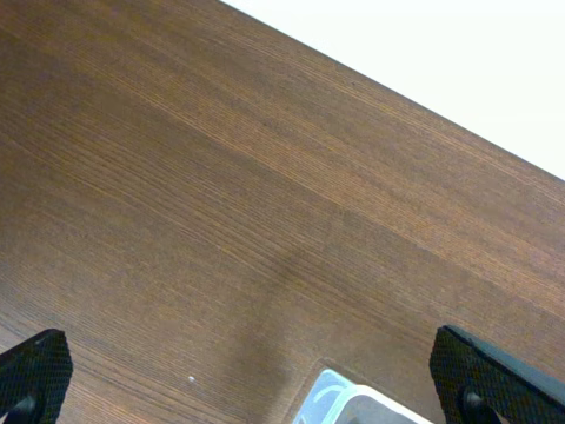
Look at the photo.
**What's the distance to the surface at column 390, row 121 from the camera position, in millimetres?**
448 millimetres.

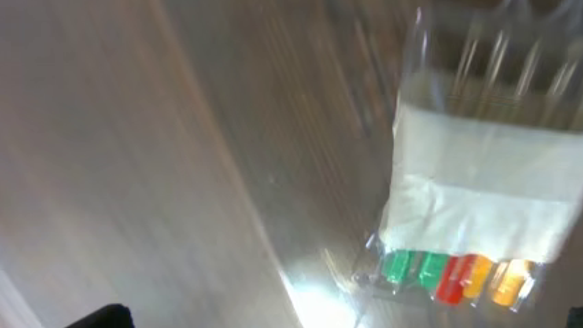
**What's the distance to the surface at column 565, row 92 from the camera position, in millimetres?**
152 millimetres.

